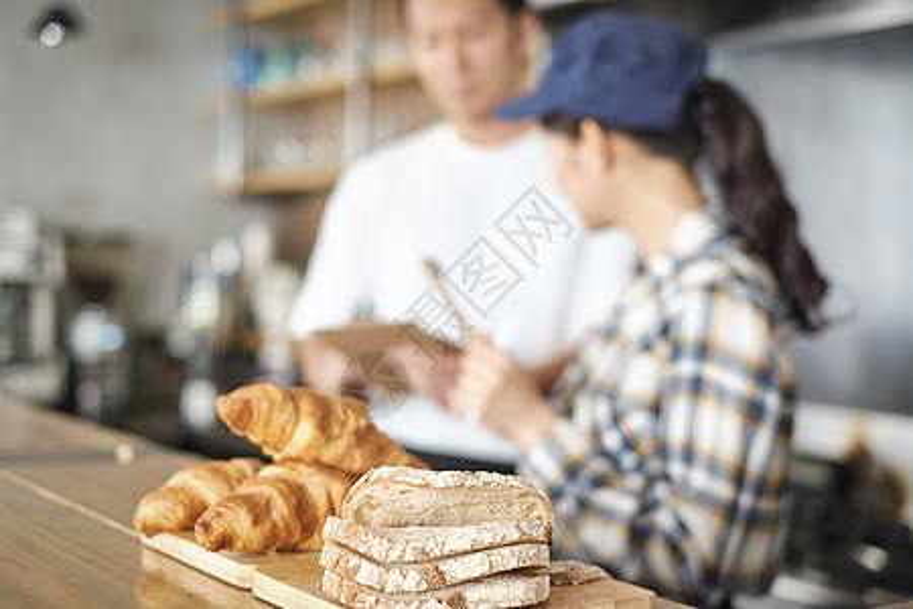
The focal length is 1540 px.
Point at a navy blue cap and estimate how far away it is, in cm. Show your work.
Location: (617, 74)
Opposite edges: (498, 110), (705, 63)
Apparent span = sqrt((705 - 498)^2 + (110 - 63)^2) = 212 px
True span: about 21.7 cm
Depth = focal length * true span / apparent span = 1540 * 21.7 / 212 = 157.6 cm
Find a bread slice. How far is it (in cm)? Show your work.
Location: (431, 538)
Opposite edges: (325, 538), (546, 534)
Apparent span = sqrt((546 - 325)^2 + (538 - 534)^2) = 221 px
True span: about 14.0 cm
Depth = focal length * true span / apparent span = 1540 * 14.0 / 221 = 97.6 cm
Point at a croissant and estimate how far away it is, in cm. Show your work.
Location: (311, 427)
Opposite edges: (218, 400), (427, 465)
Apparent span = sqrt((427 - 218)^2 + (465 - 400)^2) = 219 px
True span: about 15.2 cm
Depth = focal length * true span / apparent span = 1540 * 15.2 / 219 = 106.9 cm
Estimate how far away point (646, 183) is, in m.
1.610
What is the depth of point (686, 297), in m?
1.473
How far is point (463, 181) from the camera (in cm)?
216.4
